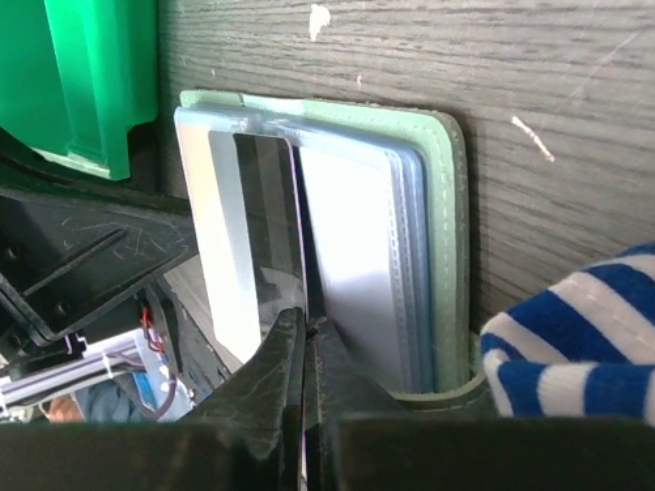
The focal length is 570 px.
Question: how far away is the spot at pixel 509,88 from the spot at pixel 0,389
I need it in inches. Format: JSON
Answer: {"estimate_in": 31.4}

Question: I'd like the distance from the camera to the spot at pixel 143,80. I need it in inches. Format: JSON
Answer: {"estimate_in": 10.1}

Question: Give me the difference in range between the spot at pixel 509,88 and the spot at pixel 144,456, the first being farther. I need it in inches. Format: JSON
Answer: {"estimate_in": 2.1}

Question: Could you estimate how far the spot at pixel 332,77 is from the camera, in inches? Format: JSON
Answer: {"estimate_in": 5.1}

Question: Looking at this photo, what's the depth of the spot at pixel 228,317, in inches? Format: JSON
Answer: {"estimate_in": 8.5}

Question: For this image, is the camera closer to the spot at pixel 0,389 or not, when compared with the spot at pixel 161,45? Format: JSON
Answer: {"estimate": false}

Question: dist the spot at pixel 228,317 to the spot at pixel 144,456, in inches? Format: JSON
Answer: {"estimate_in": 7.4}

